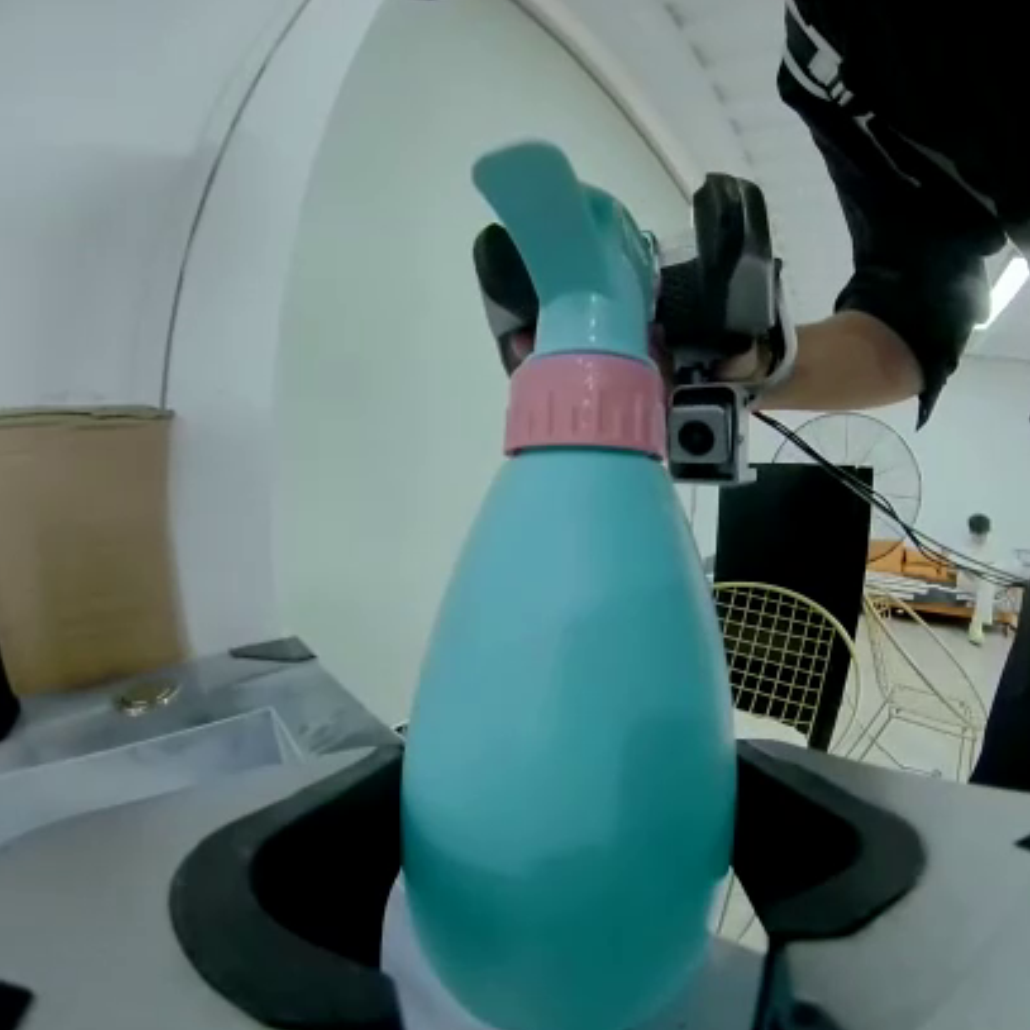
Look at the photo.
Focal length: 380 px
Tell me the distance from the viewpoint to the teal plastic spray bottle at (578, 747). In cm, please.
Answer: It's roughly 6.2 cm from the lens.
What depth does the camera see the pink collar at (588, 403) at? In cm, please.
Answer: It's about 7.5 cm away.
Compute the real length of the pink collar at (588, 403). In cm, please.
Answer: Maybe 3.5 cm.
